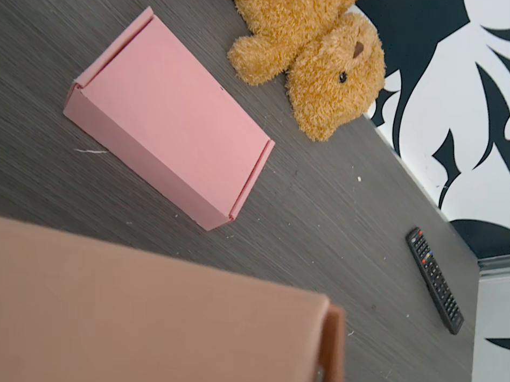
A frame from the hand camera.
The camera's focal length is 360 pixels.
Is the width of the pink box at column 148, row 101 greater than 60 mm?
Answer: yes
Which way sideways should the pink box at column 148, row 101 move so that it sits halfway across the photo horizontally?
Answer: right
